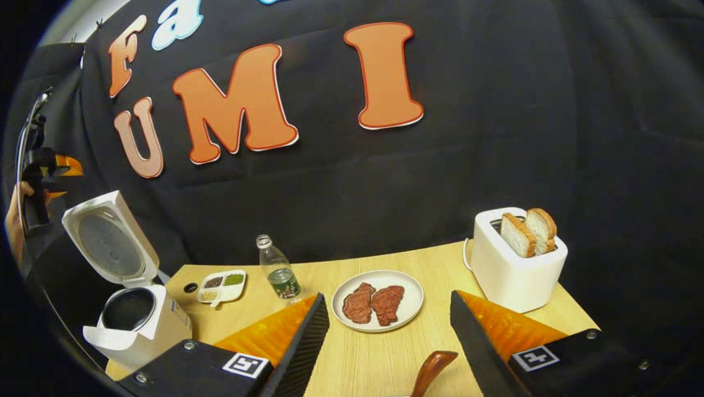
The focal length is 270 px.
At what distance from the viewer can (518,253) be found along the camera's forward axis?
346mm

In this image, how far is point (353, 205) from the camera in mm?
695

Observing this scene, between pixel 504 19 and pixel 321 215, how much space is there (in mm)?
796

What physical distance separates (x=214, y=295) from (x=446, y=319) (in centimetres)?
59.8

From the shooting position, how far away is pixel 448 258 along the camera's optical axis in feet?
1.979

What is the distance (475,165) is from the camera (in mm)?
620

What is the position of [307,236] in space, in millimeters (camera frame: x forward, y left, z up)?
(751, 132, -127)

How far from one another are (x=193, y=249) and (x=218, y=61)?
0.724 metres

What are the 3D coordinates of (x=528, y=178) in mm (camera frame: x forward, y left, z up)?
(615, -495, 58)

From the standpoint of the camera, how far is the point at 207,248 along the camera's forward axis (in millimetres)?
822

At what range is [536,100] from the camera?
1.716 ft

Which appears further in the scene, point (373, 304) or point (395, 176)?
point (395, 176)

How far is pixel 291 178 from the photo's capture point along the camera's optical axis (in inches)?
26.64

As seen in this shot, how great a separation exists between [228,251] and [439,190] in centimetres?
71.4

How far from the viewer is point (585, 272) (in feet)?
1.772

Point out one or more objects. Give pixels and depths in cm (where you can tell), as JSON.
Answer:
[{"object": "wooden table", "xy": [576, 323], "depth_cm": 27.9}, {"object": "rice cooker", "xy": [135, 318]}, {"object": "small water bottle", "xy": [279, 268]}, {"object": "plate", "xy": [413, 291], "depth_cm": 50.8}, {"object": "little divided dish", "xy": [221, 284], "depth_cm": 66.9}, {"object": "white toaster", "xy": [510, 270], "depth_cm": 32.8}]

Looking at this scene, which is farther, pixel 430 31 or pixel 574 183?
pixel 574 183
